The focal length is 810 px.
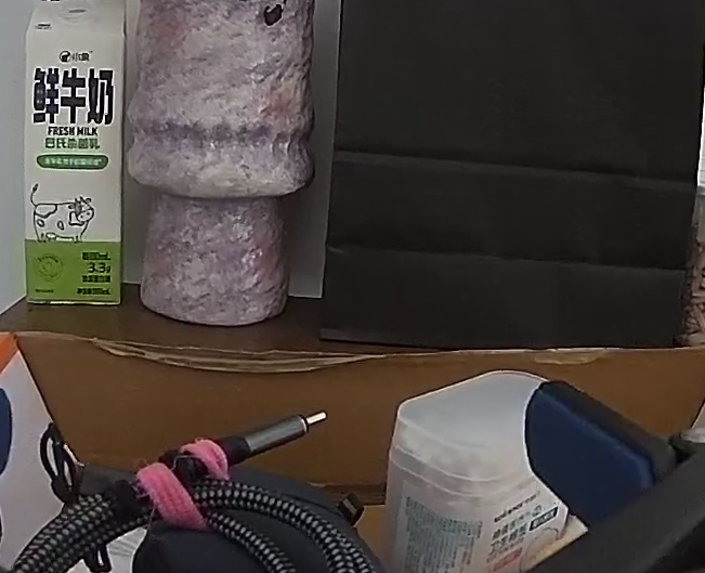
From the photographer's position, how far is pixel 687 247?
0.540 meters

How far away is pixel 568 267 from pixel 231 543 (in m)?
0.400

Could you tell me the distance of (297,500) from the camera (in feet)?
0.666

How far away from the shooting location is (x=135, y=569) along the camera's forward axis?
194 millimetres

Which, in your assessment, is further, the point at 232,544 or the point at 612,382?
the point at 612,382

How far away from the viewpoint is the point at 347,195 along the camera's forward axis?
1.770 ft

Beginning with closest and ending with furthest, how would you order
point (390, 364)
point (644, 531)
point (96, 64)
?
point (644, 531), point (390, 364), point (96, 64)

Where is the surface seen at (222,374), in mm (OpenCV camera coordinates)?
(-54, 37, 334)

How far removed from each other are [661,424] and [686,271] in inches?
8.78

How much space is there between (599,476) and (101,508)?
13.0 cm

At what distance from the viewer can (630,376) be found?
1.171ft

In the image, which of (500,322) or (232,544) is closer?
(232,544)

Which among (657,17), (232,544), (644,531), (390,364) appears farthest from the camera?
(657,17)

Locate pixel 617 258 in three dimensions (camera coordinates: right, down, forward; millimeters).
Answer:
(186, -16, 546)

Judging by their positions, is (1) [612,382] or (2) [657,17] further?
(2) [657,17]

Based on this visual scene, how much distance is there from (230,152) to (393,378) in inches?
9.59

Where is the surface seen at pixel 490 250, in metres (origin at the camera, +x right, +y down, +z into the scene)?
(0.094, -0.023, 0.548)

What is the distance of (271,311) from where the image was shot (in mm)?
595

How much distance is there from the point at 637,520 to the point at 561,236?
18.89 inches

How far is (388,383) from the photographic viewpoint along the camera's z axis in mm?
343

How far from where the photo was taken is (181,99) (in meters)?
0.516

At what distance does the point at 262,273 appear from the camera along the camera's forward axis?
580 mm

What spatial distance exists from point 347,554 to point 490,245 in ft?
1.269
